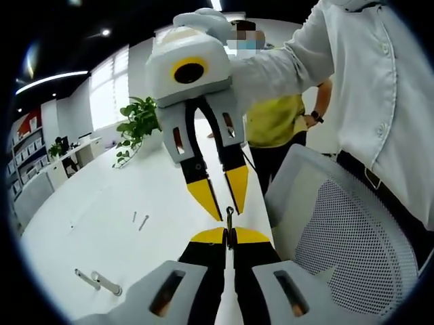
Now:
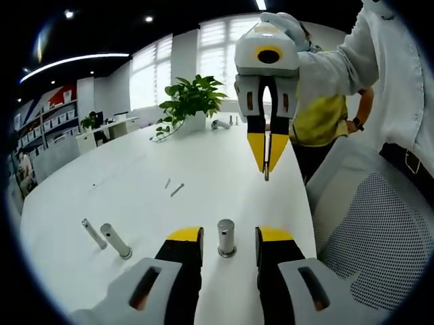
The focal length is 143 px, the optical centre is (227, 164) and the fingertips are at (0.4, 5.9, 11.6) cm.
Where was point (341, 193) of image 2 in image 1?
[301, 201]
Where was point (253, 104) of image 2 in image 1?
[183, 143]
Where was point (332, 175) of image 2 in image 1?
[291, 183]
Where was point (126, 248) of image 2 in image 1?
[116, 287]
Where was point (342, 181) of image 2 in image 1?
[300, 191]
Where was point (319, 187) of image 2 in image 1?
[279, 197]
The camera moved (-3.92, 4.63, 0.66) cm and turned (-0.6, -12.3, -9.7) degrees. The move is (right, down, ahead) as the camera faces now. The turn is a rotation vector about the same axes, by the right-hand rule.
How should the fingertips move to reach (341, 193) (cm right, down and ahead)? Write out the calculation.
Same point in image 1: (301, 201)
Lens distortion: significant, but it mostly cancels in the depth
With the camera's turn undone = (301, 201) rotated by (0.6, 12.3, 9.7) degrees = (336, 221)
Shift in y = 221 - 193 = 28 px
Pixels from centre = 221 - 164 = 57 px
Depth = (focal length * move down - pixels from centre * move ahead) / shift = (143 * 4.63 - 57 * 0.66) / 28 = (662.09 - 37.62) / 28 = 624.47 / 28 = 22.3 cm
Right of the camera ≈ 23.4 cm
Down from the camera ≈ 6.0 cm
From the fingertips = (right, down, depth) - fingertips = (23.4, 6.0, 22.3) - (0.4, 5.9, 11.6) = (23.0, 0.1, 10.7) cm
Would the fingertips close on that exact spot? no
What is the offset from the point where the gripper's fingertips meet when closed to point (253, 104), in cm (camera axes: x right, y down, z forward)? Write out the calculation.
Same point in image 1: (183, 143)
Lens distortion: too large to triangulate
Depth by eye ≈ 16.3 cm
Right of the camera ≈ 3.1 cm
Down from the camera ≈ -7.4 cm
From the fingertips = (right, down, depth) - fingertips = (3.1, -7.4, 16.3) - (0.4, 5.9, 11.6) = (2.7, -13.3, 4.7) cm
Would the fingertips close on that exact spot? no
